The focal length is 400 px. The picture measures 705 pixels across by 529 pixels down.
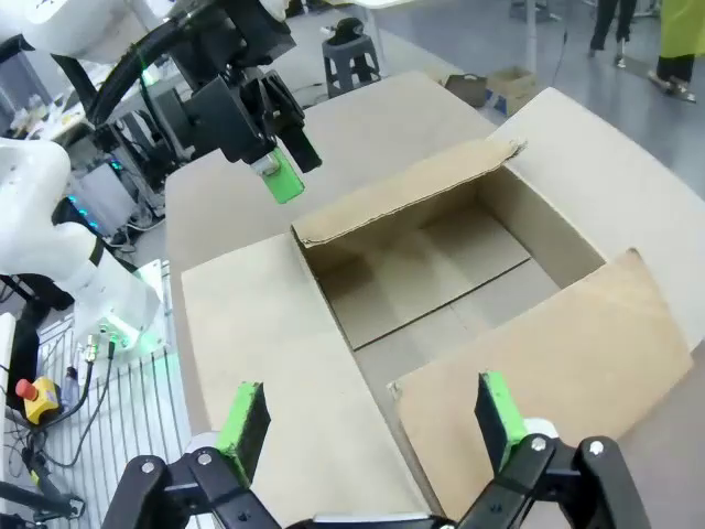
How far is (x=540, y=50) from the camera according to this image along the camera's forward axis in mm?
2368

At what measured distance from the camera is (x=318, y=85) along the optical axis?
2510mm

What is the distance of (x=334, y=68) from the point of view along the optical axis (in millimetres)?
2308

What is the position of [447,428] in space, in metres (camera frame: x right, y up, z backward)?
(0.063, -0.101, -0.246)

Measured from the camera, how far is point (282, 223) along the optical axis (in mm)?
585

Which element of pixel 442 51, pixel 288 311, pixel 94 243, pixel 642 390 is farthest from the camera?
pixel 442 51

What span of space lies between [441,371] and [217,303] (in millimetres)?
225

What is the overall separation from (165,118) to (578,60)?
106.48 inches

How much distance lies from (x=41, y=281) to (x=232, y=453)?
7.358 feet

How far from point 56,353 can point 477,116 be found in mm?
1020

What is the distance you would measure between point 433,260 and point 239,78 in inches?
12.40

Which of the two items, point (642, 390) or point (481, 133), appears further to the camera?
point (481, 133)

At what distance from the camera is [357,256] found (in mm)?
510

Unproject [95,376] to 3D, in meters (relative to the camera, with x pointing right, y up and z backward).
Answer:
(-0.508, -0.198, -0.652)

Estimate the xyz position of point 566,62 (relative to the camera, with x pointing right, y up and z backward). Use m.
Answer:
(1.489, 1.486, -2.210)

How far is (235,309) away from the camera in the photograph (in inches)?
14.42

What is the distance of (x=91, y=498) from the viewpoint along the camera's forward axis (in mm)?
510

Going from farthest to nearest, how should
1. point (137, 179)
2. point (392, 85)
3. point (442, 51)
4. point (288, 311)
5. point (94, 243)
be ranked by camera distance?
point (442, 51) → point (137, 179) → point (392, 85) → point (94, 243) → point (288, 311)

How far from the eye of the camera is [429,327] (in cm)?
43.2

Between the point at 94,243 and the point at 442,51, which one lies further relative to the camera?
the point at 442,51

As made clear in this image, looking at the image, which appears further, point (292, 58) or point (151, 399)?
point (292, 58)

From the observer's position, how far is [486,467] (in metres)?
0.234

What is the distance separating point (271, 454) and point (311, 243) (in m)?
0.202
